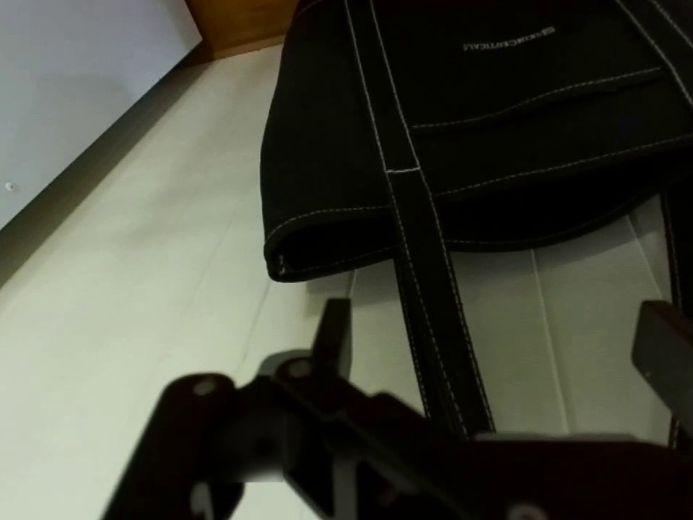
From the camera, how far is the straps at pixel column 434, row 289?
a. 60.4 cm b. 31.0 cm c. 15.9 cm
b. 31.0 cm
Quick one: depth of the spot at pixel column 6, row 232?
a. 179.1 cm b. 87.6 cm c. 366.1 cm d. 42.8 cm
b. 87.6 cm
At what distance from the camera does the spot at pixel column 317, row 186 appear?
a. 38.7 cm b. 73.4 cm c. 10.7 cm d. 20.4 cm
a. 38.7 cm
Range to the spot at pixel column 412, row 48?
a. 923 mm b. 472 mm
b. 472 mm
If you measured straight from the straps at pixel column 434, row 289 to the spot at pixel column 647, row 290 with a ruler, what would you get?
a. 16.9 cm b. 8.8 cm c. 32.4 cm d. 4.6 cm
a. 16.9 cm
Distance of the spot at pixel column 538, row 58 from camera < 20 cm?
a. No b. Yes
a. No
